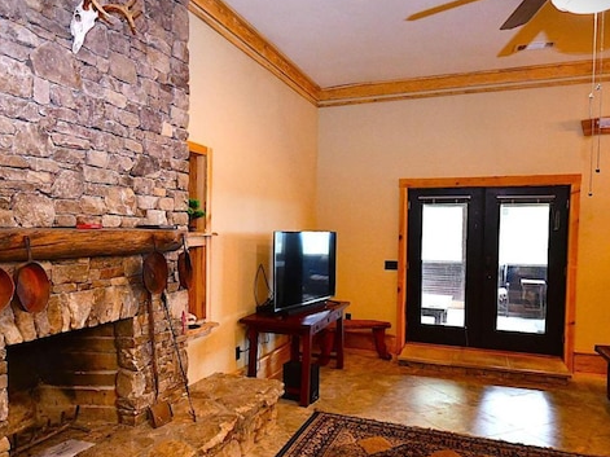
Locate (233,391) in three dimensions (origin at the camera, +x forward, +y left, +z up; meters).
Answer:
(3.16, 0.50, -1.15)

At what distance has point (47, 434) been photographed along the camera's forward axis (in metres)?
2.50

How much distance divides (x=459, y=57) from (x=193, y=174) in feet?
9.63

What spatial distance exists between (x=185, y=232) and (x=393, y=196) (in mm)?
3177

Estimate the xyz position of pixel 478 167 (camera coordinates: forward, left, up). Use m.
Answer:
(5.13, -1.94, 0.67)

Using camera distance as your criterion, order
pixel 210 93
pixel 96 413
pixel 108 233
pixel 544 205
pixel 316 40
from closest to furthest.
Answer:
pixel 108 233, pixel 96 413, pixel 210 93, pixel 316 40, pixel 544 205

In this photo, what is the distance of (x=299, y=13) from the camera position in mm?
3638

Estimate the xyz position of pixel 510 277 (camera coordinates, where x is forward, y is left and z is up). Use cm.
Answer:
(505, -228, -55)

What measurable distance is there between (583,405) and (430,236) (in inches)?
88.8

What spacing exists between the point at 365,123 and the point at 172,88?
122 inches

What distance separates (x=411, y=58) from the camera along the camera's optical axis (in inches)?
183

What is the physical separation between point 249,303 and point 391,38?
271 centimetres

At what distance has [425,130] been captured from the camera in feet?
17.5

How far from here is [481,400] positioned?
400cm

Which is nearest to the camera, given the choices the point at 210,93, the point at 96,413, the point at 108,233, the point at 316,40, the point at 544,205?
the point at 108,233

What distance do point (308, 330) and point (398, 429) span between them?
3.34 ft

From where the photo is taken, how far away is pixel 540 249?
4959mm

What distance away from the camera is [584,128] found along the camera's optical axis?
4.74m

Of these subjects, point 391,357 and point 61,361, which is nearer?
point 61,361

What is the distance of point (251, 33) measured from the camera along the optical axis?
3978 millimetres

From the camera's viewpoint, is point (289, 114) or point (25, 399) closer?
point (25, 399)

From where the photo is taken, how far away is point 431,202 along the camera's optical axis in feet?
17.5
